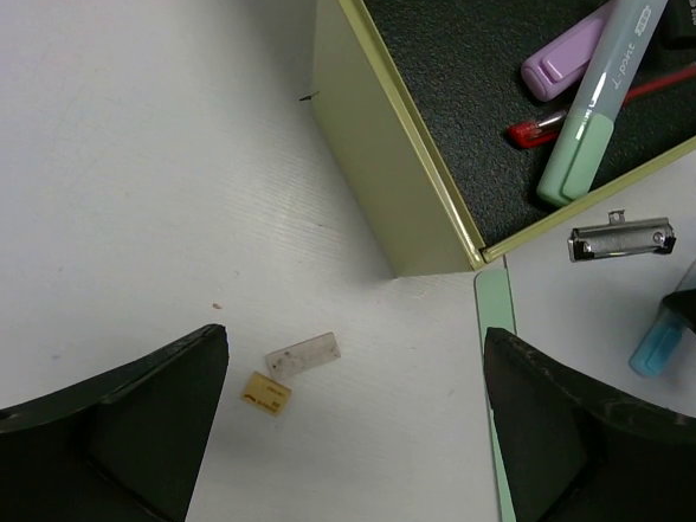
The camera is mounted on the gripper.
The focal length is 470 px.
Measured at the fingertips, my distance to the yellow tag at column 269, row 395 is 22.3 centimetres.
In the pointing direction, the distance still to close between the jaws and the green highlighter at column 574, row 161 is 10.1 centimetres.
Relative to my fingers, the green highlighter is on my right.
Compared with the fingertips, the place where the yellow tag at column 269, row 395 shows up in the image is lower.
